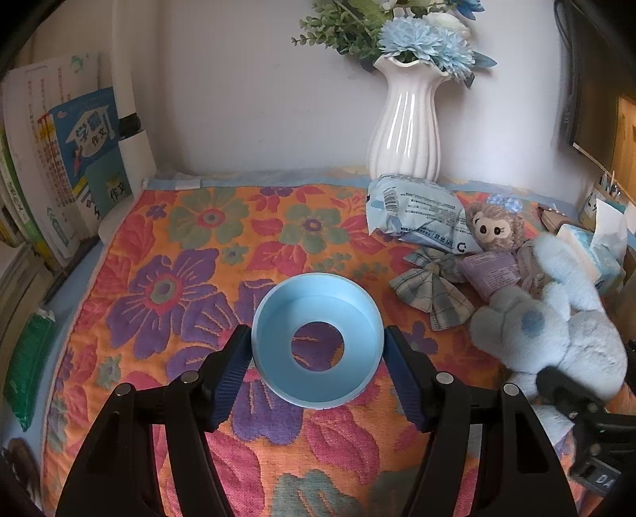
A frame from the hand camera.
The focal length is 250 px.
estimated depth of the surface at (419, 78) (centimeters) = 17.3
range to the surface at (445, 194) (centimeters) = 20.8
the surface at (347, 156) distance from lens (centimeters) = 35.3
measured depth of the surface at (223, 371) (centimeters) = 8.2
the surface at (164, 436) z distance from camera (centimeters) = 9.6
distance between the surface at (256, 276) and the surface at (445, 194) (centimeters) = 19.2
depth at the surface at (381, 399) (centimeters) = 12.2
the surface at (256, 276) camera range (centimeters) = 19.1
